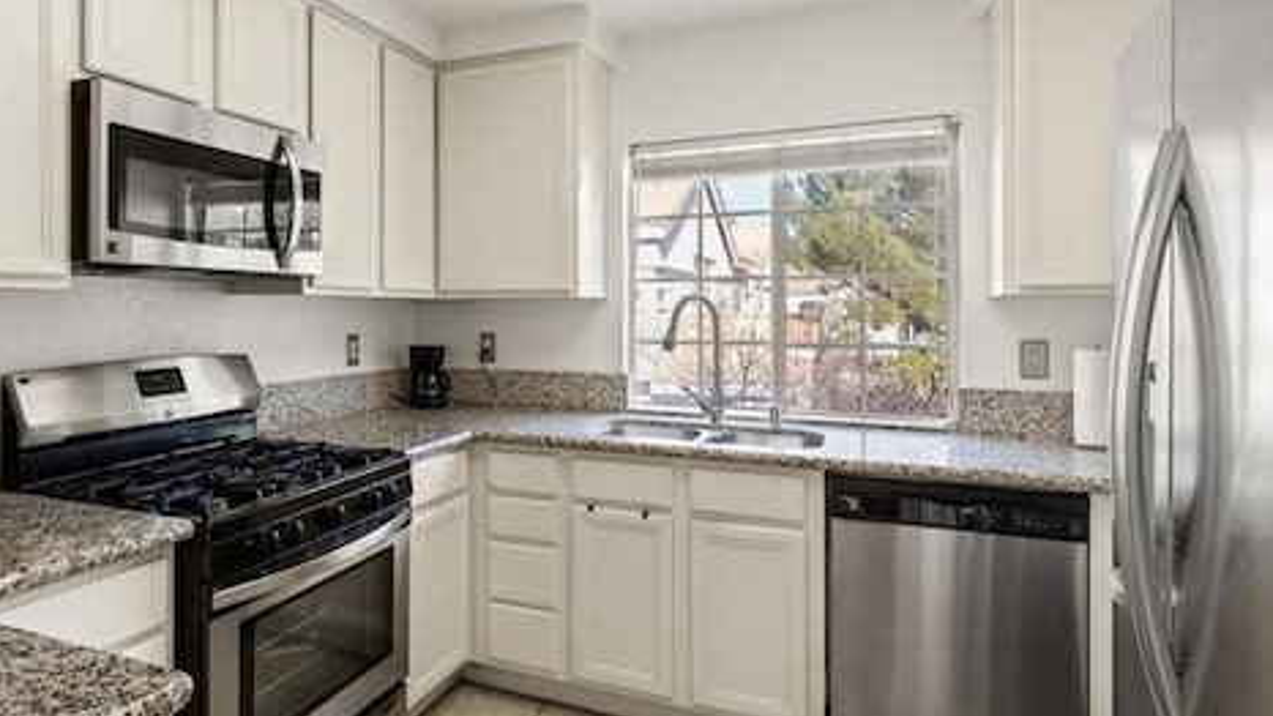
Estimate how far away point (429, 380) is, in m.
3.264
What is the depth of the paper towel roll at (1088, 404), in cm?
230.5
